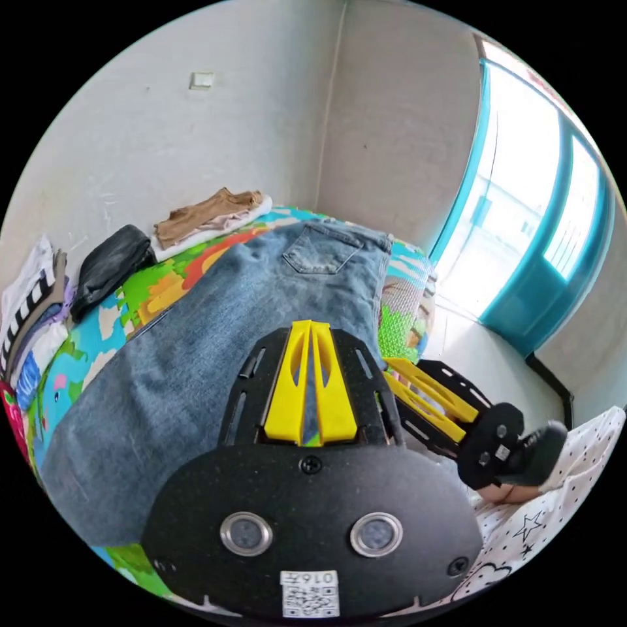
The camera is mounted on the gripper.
Input: what's the real distance the colourful foam mat near 157,288 to the blue jeans near 196,366
Output: 340 mm.
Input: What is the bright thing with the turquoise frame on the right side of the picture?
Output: It looks like a glazed door or window with daylight coming through.
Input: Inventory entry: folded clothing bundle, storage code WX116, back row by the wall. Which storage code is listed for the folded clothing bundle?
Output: The listed storage code is WX116.
Input: From the camera's viewpoint, is the point near 209,212 closer in than the blue jeans near 196,366? Reply YES or NO.
Output: NO.
Input: camera to pixel 220,191 distance pls
Output: 681 mm.
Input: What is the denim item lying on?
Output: A colourful patterned mat.
Input: please estimate depth for pixel 477,290
Output: 1383 mm.
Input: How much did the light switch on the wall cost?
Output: Can't tell from the photo.
